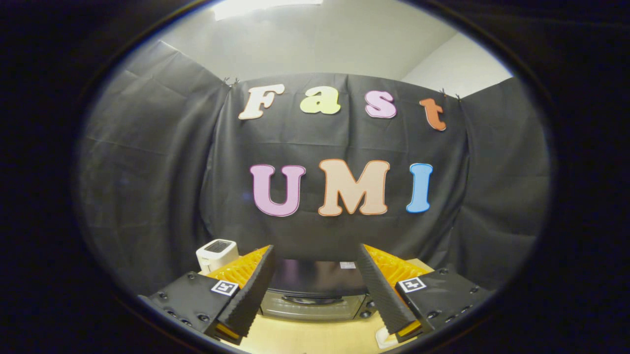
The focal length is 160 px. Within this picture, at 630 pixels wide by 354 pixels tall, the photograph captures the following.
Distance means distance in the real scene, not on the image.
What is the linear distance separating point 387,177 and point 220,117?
1071mm

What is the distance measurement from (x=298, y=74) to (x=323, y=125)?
49.9 cm

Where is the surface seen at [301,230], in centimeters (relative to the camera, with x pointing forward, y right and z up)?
(77.4, -8.4, -26.9)

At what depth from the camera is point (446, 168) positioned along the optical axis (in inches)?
28.99

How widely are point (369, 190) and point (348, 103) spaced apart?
0.559 meters

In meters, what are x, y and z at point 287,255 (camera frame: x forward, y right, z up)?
(0.771, -0.167, -0.444)

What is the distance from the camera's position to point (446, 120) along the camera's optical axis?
0.747m

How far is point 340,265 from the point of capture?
0.466 meters

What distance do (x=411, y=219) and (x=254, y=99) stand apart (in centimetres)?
122.8

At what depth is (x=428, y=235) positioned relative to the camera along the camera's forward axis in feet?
2.395

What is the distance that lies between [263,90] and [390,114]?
2.642ft

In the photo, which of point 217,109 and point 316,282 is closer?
point 316,282

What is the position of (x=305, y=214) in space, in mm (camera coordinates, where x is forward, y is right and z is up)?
(776, -63, -172)

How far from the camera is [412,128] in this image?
760 millimetres

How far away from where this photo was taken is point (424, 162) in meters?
0.750

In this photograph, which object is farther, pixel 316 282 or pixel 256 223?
pixel 256 223

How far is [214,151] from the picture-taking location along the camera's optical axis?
0.797 meters

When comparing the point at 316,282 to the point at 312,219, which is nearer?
the point at 316,282

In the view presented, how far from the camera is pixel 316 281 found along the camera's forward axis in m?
0.367

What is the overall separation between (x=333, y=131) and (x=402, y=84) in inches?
26.53

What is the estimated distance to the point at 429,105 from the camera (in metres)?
0.757
